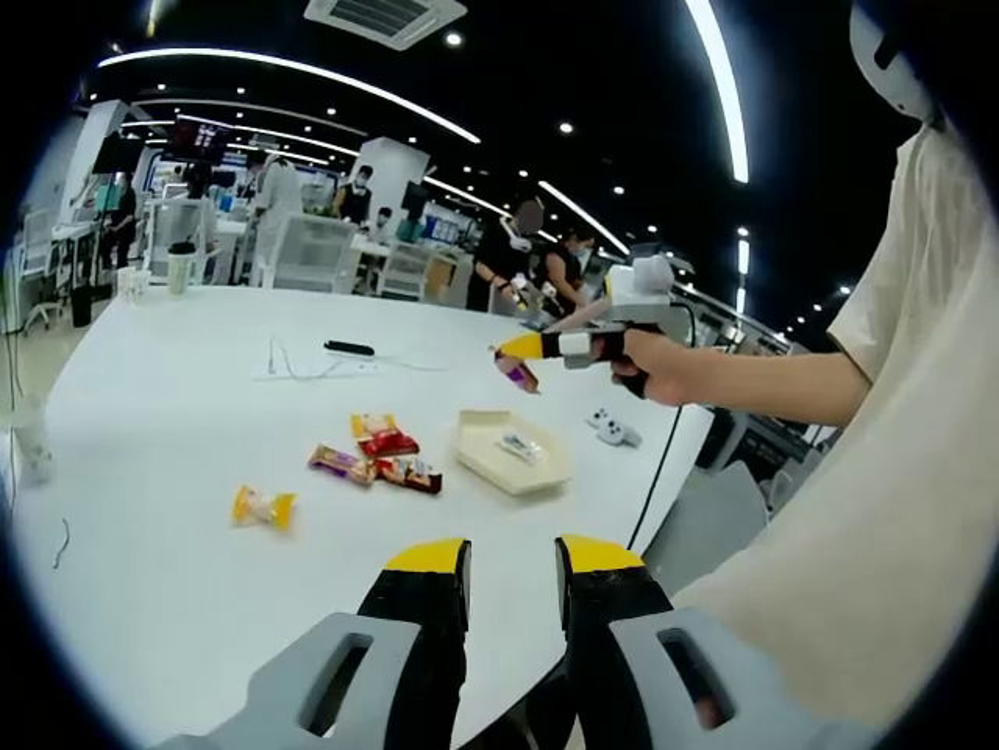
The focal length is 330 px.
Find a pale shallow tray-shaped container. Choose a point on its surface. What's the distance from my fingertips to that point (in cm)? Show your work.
Where the fingertips would meet: pixel (501, 510), depth ≈ 12.4 cm
Pale shallow tray-shaped container: pixel (479, 428), depth ≈ 58.3 cm
Forward = object depth − fingertip depth = 58.3 − 12.4 = 45.9 cm
Right of the fingertips ≈ -4.7 cm
Down from the fingertips ≈ 3.1 cm
Distance = √(forward² + right² + down²) = √(45.9² + (-4.7)² + 3.1²) = 46.2 cm
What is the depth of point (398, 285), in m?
3.020
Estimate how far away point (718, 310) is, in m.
4.690
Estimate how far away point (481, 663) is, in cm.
21.3
